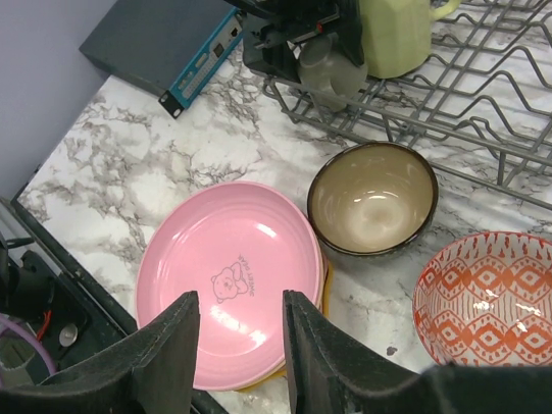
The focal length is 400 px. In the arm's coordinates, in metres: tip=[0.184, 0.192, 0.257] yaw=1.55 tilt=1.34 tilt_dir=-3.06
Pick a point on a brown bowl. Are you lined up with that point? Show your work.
Brown bowl: at (373, 196)
Spot straight below the gripper: (367, 378)
Gap right in the picture ~ 0.031 m
Gap up in the picture ~ 0.170 m
Picture right, in the arm's axes = (cos(yaw), sin(yaw)) = (cos(1.55), sin(1.55)) = (0.021, 1.000)
Picture up, in the arm's axes = (-sin(yaw), cos(yaw)) = (-1.000, 0.021)
Move = gap right * picture right + gap up * picture up = 0.031 * (0.021, 1.000) + 0.170 * (-1.000, 0.021) = (-0.169, 0.035) m
Target = tip + move = (0.184, 0.192) + (-0.169, 0.035) = (0.015, 0.227) m
Length of the move = sqrt((-0.169)**2 + 0.035**2) = 0.173 m
Lined up (within 0.02 m)? 0.173 >= 0.02, so no
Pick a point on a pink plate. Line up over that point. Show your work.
Pink plate: at (238, 244)
Spot straight below the gripper: (367, 378)
Gap right in the picture ~ -0.103 m
Gap up in the picture ~ 0.130 m
Picture right, in the arm's axes = (cos(yaw), sin(yaw)) = (cos(1.55), sin(1.55)) = (0.021, 1.000)
Picture up, in the arm's axes = (-sin(yaw), cos(yaw)) = (-1.000, 0.021)
Move = gap right * picture right + gap up * picture up = -0.103 * (0.021, 1.000) + 0.130 * (-1.000, 0.021) = (-0.132, -0.100) m
Target = tip + move = (0.184, 0.192) + (-0.132, -0.100) = (0.052, 0.092) m
Length of the move = sqrt((-0.132)**2 + (-0.100)**2) = 0.166 m
Lined up before the move (within 0.02 m)? 0.166 >= 0.02, so no
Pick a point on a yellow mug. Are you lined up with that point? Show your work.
Yellow mug: at (396, 26)
Spot straight below the gripper: (367, 378)
Gap right in the picture ~ 0.084 m
Gap up in the picture ~ 0.319 m
Picture right, in the arm's axes = (cos(yaw), sin(yaw)) = (cos(1.55), sin(1.55)) = (0.021, 1.000)
Picture up, in the arm's axes = (-sin(yaw), cos(yaw)) = (-1.000, 0.021)
Move = gap right * picture right + gap up * picture up = 0.084 * (0.021, 1.000) + 0.319 * (-1.000, 0.021) = (-0.317, 0.091) m
Target = tip + move = (0.184, 0.192) + (-0.317, 0.091) = (-0.133, 0.283) m
Length of the move = sqrt((-0.317)**2 + 0.091**2) = 0.330 m
Lined up (within 0.02 m)? 0.330 >= 0.02, so no
